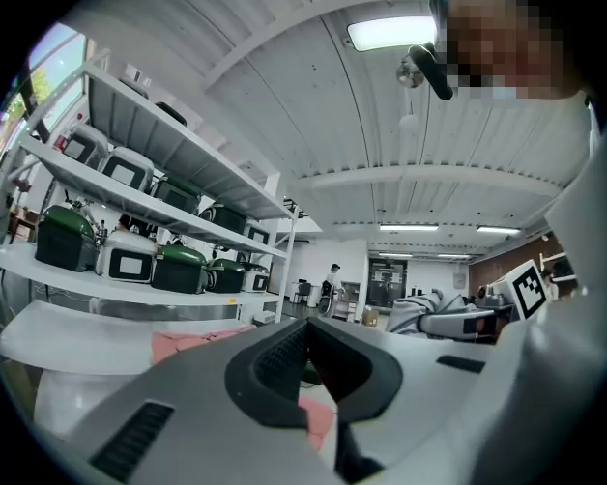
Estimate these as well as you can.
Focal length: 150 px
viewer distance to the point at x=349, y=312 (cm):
413.9
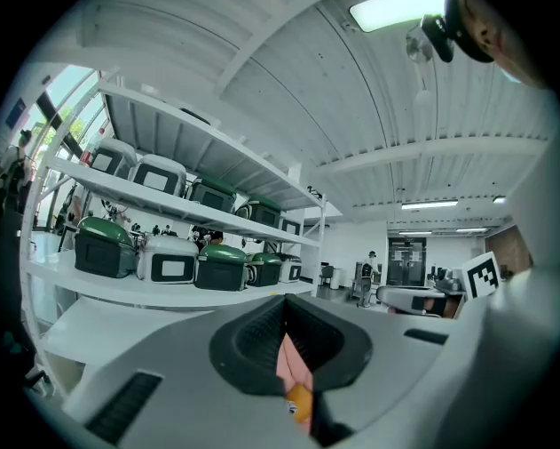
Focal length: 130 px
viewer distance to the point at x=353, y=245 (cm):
434.3
